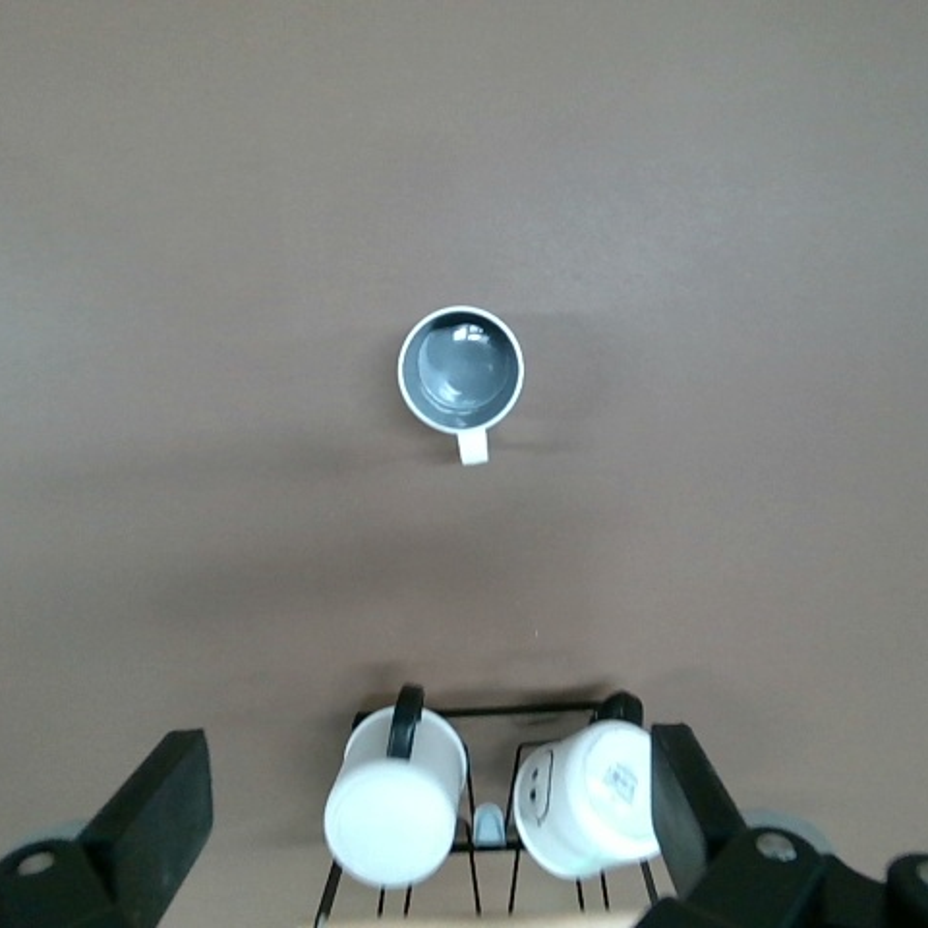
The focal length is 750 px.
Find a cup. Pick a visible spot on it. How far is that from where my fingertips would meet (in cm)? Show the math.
Where the fingertips would meet: at (431, 739), depth ≈ 16.4 cm
Cup: at (461, 358), depth ≈ 56.6 cm
Ahead = object depth - fingertip depth = 56.6 - 16.4 = 40.2 cm
Right of the fingertips ≈ -0.4 cm
Down from the fingertips ≈ -14.2 cm
Straight-line distance = sqrt(ahead^2 + right^2 + down^2) = sqrt(40.2^2 + (-0.4)^2 + (-14.2)^2) = 42.6 cm
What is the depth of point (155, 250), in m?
0.56
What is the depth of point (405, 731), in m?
0.55
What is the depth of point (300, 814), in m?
0.66
